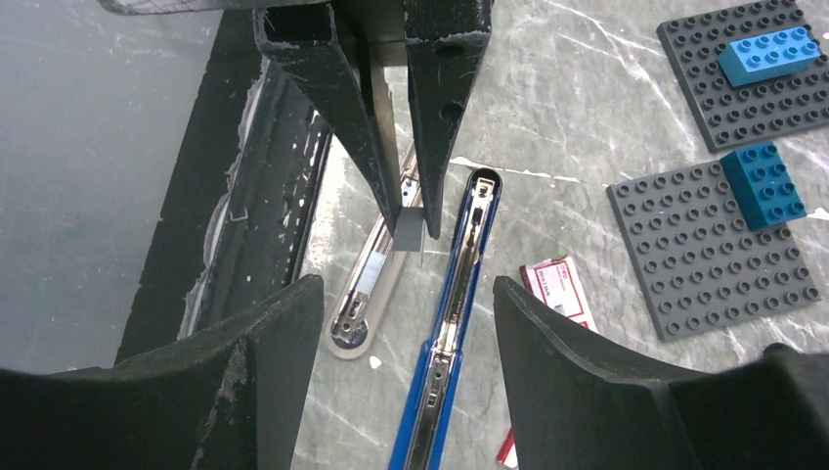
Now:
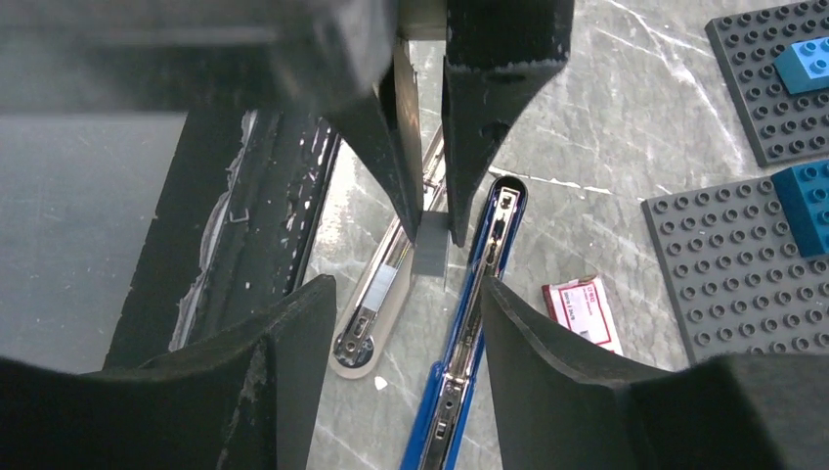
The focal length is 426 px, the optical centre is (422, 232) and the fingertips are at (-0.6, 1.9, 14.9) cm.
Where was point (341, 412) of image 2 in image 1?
[340, 391]
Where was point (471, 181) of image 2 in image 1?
[439, 164]
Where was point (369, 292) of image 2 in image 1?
[361, 277]
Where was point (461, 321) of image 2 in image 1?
[447, 301]
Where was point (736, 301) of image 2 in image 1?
[694, 272]
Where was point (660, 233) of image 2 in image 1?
[623, 214]
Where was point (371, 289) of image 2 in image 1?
[363, 274]
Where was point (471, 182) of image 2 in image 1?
[439, 165]
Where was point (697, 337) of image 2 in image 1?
[660, 306]
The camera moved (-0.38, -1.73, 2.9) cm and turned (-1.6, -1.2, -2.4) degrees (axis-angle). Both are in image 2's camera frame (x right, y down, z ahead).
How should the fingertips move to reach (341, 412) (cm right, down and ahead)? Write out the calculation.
In image 1: (340, 391)
Lens distortion: small
Without the rotation = (340, 391) rotated by (1.6, 1.2, 2.4) degrees = (344, 374)
Shift in y = 374 - 412 = -38 px
Pixels from centre = 374 - 232 = 142 px
Depth = (focal length * move down - pixels from centre * move ahead) / shift = (426 * (-1.73) - 142 * 2.9) / (-38) = (-736.98 - 411.8) / (-38) = -1148.78 / (-38) = 30.2 cm
Right of the camera = (x - centre x) * depth / focal length = (341 - 422) * 30.2 / 426 = -5.7 cm
Down from the camera = (y - centre y) * depth / focal length = (412 - 232) * 30.2 / 426 = 12.8 cm
From the fingertips = (right, down, depth) - fingertips = (-5.7, 12.8, 30.2) - (-0.6, 1.9, 14.9) = (-5.1, 10.9, 15.3) cm
Between the fingers? no
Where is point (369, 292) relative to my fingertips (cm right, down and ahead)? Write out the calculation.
In image 1: (361, 277)
Lens distortion: small
Without the rotation = (361, 277) rotated by (1.6, 1.2, 2.4) degrees = (369, 263)
Shift in y = 263 - 292 = -29 px
Pixels from centre = 263 - 232 = 31 px
Depth = (focal length * move down - pixels from centre * move ahead) / shift = (426 * (-1.73) - 31 * 2.9) / (-29) = (-736.98 - 89.9) / (-29) = -826.88 / (-29) = 28.5 cm
Right of the camera = (x - centre x) * depth / focal length = (369 - 422) * 28.5 / 426 = -3.5 cm
Down from the camera = (y - centre y) * depth / focal length = (292 - 232) * 28.5 / 426 = 4.0 cm
From the fingertips = (right, down, depth) - fingertips = (-3.5, 4.0, 28.5) - (-0.6, 1.9, 14.9) = (-2.9, 2.1, 13.6) cm
Between the fingers? no
